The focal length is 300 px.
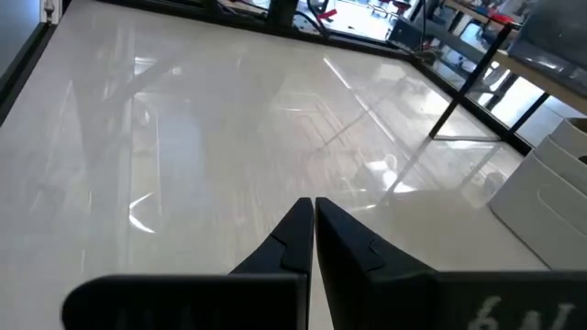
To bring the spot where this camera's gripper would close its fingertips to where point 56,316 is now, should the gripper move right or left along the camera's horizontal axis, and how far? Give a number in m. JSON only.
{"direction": "left", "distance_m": 0.140}

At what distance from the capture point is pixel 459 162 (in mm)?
436

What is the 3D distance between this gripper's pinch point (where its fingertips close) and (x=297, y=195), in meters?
0.18

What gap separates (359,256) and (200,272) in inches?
6.56

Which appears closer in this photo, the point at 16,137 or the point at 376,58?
the point at 16,137

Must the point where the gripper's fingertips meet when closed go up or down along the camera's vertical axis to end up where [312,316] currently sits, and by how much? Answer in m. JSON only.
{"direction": "down", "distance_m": 0.085}

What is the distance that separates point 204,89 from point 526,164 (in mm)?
386

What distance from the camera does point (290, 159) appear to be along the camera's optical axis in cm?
32.3

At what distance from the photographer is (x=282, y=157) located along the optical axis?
32.3 centimetres

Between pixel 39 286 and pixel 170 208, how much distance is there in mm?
89

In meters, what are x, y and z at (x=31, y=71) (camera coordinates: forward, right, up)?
(0.312, -0.274, 0.100)

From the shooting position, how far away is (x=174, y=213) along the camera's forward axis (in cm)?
23.3

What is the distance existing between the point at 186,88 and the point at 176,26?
0.20m

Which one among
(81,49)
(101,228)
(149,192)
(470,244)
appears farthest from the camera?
(81,49)

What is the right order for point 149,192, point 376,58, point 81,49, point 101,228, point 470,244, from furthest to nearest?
point 376,58 → point 81,49 → point 470,244 → point 149,192 → point 101,228

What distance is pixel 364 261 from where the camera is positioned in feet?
0.21

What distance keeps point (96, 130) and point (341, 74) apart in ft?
1.34

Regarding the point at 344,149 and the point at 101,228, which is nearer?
the point at 101,228

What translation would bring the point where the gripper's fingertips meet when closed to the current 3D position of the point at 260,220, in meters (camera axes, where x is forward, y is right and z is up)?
(0.143, -0.037, -0.027)

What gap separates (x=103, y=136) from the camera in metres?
0.27

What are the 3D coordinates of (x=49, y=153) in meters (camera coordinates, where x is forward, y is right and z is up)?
(0.240, -0.197, 0.010)

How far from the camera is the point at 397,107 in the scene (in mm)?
514

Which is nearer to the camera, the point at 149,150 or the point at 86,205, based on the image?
the point at 86,205

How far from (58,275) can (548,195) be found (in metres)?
0.43

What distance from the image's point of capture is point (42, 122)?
263mm

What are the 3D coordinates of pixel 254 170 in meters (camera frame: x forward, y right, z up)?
(0.295, -0.038, -0.005)

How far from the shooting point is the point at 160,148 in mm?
280
